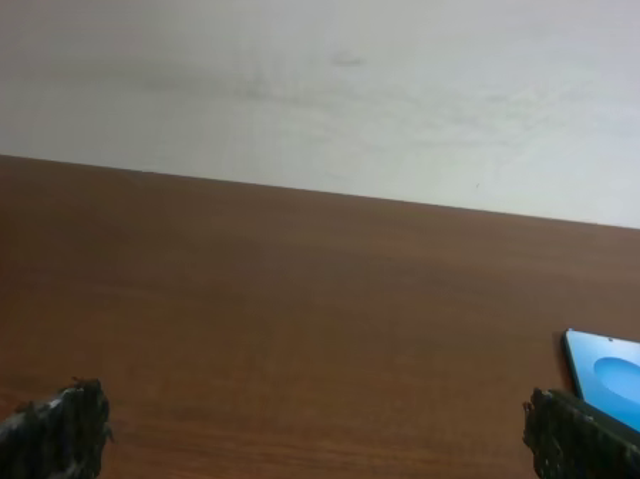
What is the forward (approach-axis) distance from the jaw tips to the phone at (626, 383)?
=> Estimated 193 mm.
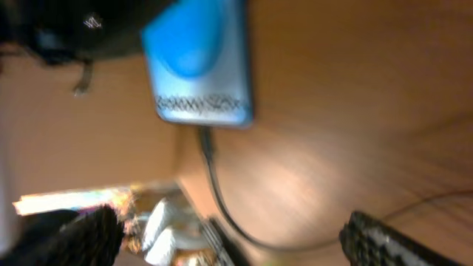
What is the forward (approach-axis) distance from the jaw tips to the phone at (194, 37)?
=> Estimated 72 mm.
